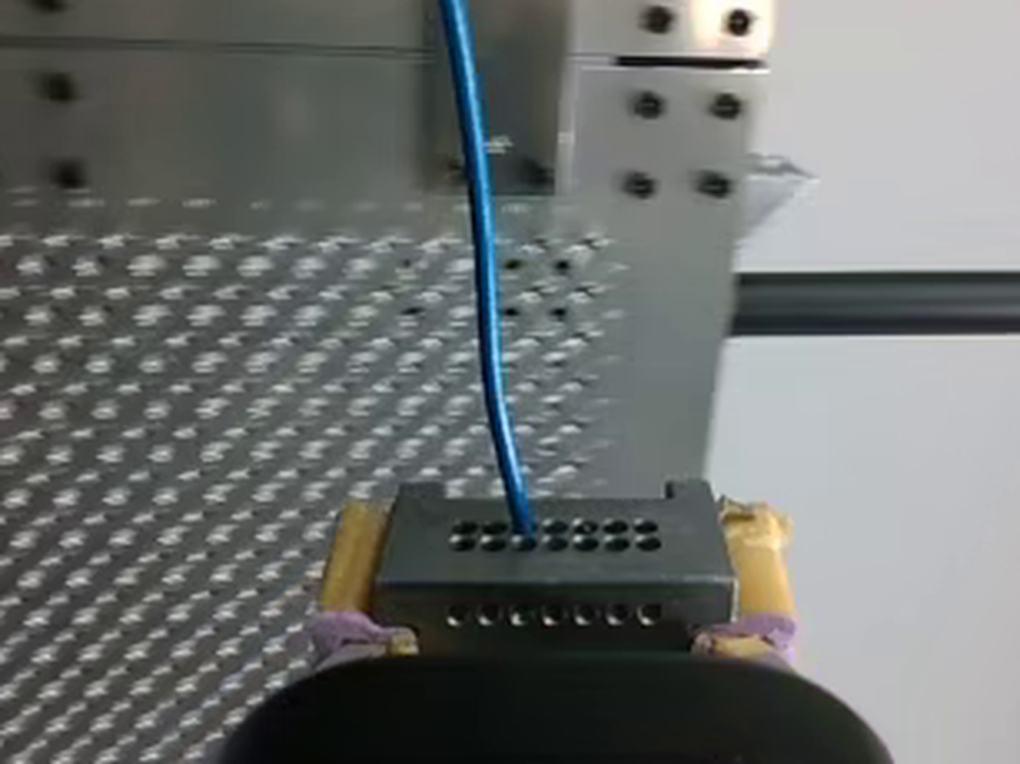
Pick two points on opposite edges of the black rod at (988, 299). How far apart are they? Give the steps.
Physical size: about 2.7 cm
Endpoints: (988, 274), (988, 333)
Size in pixels = 333 - 274 = 59 px
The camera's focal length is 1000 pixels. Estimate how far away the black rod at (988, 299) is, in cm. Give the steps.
Distance = focal length * physical size / size in pixels = 1000 * 2.7 / 59 = 45.8 cm
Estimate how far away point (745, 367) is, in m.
0.464
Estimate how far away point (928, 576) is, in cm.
53.2
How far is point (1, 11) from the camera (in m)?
0.345
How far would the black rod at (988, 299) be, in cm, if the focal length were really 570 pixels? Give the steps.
Distance = focal length * physical size / size in pixels = 570 * 2.7 / 59 = 26.1 cm
